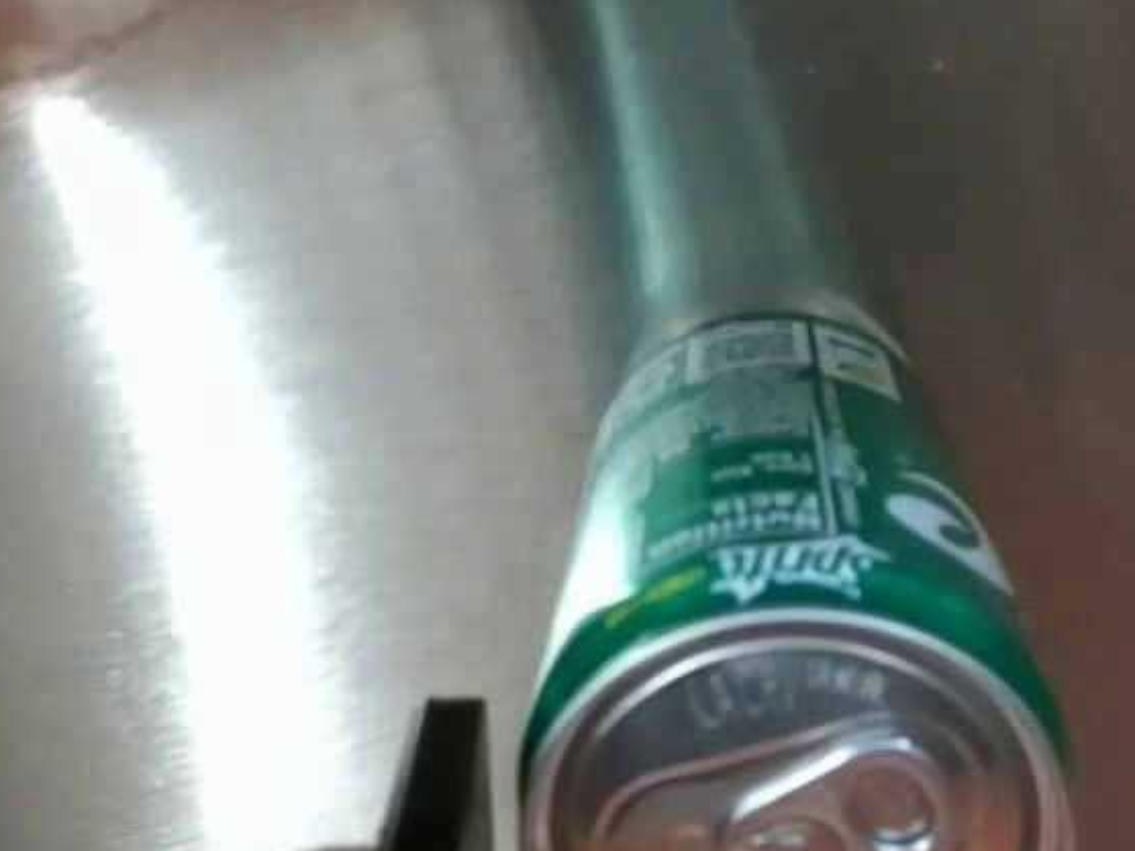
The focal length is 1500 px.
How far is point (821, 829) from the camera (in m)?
0.141
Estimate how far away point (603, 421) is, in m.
0.222
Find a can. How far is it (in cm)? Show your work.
Position in the image: (801, 847)
Edge pixels: (539, 685), (1046, 685)
Size in pixels = 1046 − 539 = 507 px
Physical size ≈ 4.7 cm
Depth = focal length × physical size ÷ size in pixels = 1500 × 4.7 ÷ 507 = 13.9 cm
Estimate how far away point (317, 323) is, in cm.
22.4
